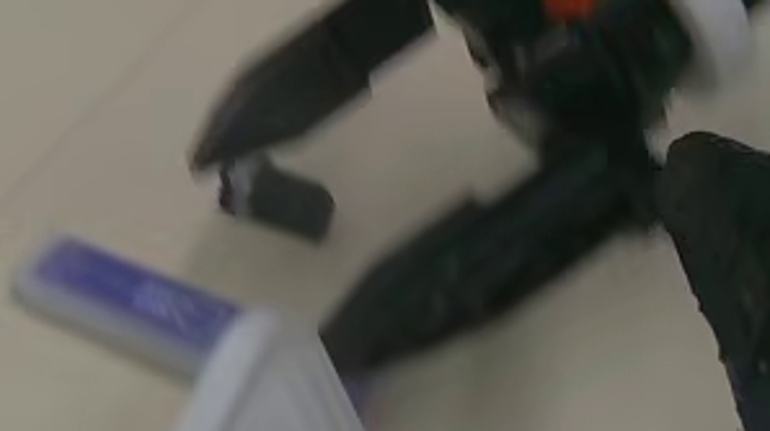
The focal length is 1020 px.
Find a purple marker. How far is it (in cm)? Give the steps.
Position in the image: (143, 303)
Edge pixels: (106, 343), (144, 263)
Apparent span = √((144 − 106)² + (343 − 263)²) = 89 px
Physical span ≈ 2.7 cm
Depth = focal length × physical span / apparent span = 1020 × 2.7 / 89 = 30.9 cm
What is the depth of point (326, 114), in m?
0.266
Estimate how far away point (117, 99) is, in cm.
40.7
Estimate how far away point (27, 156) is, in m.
0.379
